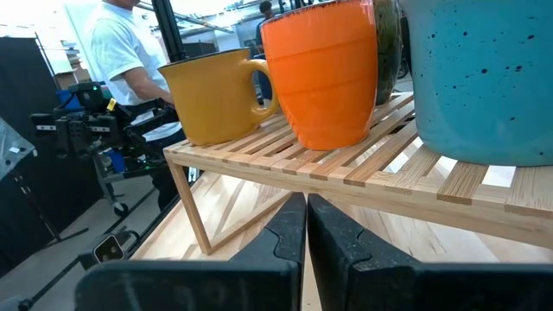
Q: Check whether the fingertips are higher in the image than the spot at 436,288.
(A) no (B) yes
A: B
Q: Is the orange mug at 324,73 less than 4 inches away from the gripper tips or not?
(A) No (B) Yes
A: A
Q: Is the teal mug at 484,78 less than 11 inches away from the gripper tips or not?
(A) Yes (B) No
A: A
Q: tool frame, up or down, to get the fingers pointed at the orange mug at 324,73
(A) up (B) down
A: A
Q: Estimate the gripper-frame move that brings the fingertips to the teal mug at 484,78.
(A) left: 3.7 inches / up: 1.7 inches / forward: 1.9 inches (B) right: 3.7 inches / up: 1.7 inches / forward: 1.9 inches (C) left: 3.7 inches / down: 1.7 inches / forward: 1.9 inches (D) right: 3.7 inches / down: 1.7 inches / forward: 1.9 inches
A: B
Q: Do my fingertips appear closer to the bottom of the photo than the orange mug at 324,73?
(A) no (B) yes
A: B
